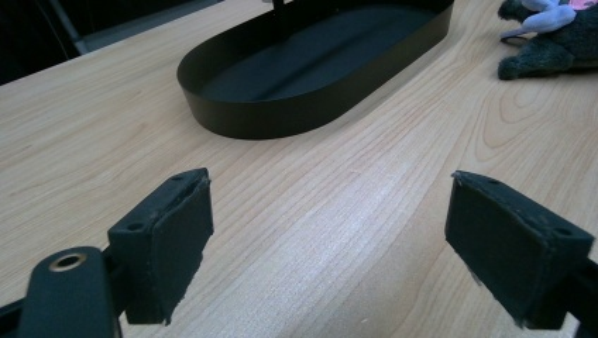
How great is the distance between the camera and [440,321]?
0.118 meters

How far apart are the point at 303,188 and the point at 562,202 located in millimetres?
130

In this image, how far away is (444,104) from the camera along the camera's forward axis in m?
0.219

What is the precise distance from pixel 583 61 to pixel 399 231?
0.201 m

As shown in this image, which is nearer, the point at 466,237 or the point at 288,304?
the point at 466,237

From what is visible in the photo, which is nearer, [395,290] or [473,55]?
[395,290]

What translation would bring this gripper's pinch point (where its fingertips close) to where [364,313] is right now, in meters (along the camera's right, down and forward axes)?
(0.017, 0.051, 0.010)

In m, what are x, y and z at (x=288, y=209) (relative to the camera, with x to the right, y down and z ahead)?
(-0.006, 0.022, 0.168)

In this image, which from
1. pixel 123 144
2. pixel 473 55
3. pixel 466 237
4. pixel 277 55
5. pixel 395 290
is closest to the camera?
pixel 466 237

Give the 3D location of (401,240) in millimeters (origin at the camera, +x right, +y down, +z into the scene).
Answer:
(49, 34, 146)

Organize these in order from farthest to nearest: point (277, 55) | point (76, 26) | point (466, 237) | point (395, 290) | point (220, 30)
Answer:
point (76, 26) > point (220, 30) > point (277, 55) > point (395, 290) > point (466, 237)

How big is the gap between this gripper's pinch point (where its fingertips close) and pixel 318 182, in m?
0.066

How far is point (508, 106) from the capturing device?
8.23 inches

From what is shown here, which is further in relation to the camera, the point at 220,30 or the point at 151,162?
the point at 220,30

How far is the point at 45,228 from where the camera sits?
0.180 metres

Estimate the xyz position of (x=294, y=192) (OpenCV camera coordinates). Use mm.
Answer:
(-3, 13, 177)

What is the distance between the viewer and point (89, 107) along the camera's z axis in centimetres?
28.6

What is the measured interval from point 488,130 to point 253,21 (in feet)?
0.785

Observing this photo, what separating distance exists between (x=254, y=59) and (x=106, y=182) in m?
0.181

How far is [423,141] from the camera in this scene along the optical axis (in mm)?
194

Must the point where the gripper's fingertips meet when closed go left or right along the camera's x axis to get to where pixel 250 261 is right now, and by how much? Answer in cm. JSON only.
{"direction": "left", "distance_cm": 3.3}

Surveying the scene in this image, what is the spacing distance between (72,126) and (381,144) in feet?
0.855

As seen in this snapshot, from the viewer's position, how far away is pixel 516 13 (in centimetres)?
25.5

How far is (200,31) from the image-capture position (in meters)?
0.408

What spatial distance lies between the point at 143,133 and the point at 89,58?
0.231 metres

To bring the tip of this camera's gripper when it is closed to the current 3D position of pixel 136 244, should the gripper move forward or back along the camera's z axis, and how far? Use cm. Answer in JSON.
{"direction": "back", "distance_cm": 5.3}

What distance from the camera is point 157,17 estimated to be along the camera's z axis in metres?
1.337
